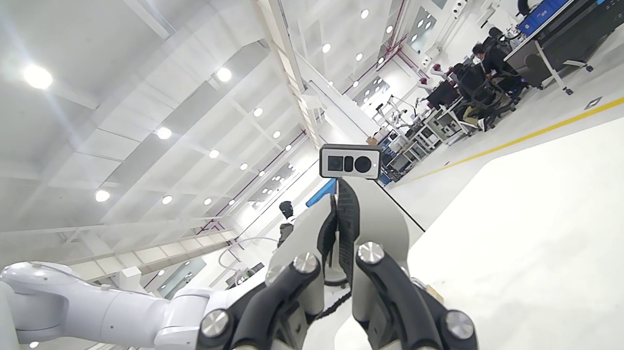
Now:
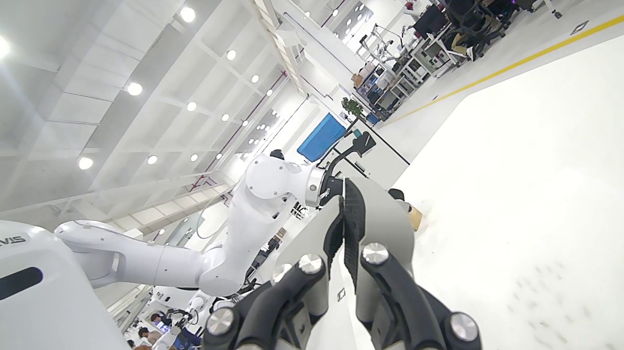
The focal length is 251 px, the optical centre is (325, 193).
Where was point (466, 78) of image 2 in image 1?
[477, 147]
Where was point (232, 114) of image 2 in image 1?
[250, 164]
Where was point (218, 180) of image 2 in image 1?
[227, 225]
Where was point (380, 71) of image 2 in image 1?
[394, 136]
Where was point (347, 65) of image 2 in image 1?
[363, 129]
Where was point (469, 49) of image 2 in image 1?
[480, 120]
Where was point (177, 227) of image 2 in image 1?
[178, 270]
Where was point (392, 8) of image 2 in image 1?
[407, 83]
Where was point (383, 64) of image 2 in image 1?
[397, 129]
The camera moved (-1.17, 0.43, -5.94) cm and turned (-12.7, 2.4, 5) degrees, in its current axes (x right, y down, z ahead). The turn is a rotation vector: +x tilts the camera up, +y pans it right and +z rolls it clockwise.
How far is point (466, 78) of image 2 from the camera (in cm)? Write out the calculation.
In image 1: (477, 147)
Lens distortion: small
Corrected for the turn = (477, 147) rotated by (12.7, -2.4, -5) degrees = (466, 74)
Parallax in y = 74 − 78 = -4 px, too small to triangulate
Depth ≈ 361.3 cm
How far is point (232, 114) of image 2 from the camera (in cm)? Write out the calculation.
In image 1: (250, 164)
Lens distortion: small
Corrected for the turn = (250, 164) rotated by (12.7, -2.4, -5) degrees = (229, 112)
Parallax in x = 229 − 232 = -3 px, too small to triangulate
Depth ≈ 607.8 cm
